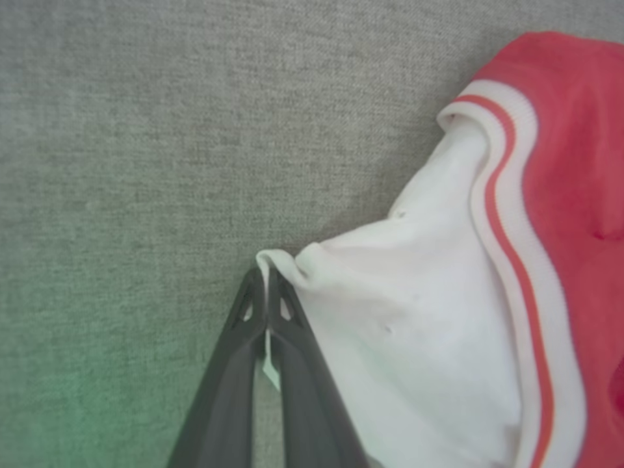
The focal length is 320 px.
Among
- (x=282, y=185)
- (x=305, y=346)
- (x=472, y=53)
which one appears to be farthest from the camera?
(x=472, y=53)

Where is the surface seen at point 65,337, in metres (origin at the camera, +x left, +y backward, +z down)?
(0.065, -0.075, 0.027)

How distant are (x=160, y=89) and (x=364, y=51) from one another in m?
0.062

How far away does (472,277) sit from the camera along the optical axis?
0.364 ft

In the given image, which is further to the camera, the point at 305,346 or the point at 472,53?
the point at 472,53

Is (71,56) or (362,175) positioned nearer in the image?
(71,56)

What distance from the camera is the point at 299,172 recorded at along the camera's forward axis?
9.6 cm

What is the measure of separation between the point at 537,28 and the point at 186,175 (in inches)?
5.72

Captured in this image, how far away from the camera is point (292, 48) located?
0.093 meters

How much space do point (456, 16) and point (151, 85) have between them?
0.341 ft

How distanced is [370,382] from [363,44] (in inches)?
4.18

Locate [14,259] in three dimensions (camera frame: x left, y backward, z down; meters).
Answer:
(0.074, -0.069, 0.006)

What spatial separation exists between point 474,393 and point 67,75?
5.91 inches

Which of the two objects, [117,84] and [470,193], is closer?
[117,84]

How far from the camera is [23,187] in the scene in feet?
0.227

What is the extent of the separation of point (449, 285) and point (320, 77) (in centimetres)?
7.6

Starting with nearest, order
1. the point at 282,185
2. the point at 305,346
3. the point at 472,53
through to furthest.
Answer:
1. the point at 305,346
2. the point at 282,185
3. the point at 472,53

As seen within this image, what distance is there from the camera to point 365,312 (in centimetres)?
9.9

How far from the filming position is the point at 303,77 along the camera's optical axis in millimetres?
95

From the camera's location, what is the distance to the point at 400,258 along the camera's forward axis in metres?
0.103

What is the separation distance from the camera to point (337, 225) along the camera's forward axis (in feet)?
0.335

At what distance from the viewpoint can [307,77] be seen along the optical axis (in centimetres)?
9.5

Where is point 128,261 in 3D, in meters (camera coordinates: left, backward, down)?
(0.049, -0.080, 0.007)
